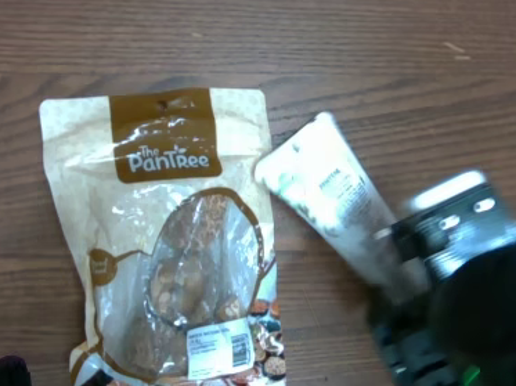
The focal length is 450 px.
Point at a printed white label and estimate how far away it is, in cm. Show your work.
Position in the image: (220, 342)
Opposite edges: (188, 355), (252, 343)
Size in the image = √((252 − 188)² + (355 − 343)²) = 65 px
Real size ≈ 4.6 cm
Distance from the camera = focal length × real size / size in the image = 450 × 4.6 / 65 = 31.8 cm
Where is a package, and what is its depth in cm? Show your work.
Position in the image: (152, 155)
Opposite edges: (76, 267), (271, 251)
Size in the image = √((271 − 76)² + (267 − 251)²) = 196 px
Real size ≈ 13.2 cm
Distance from the camera = focal length × real size / size in the image = 450 × 13.2 / 196 = 30.3 cm
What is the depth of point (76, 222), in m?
0.28
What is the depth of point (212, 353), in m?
0.31
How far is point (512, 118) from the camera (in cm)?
38.2
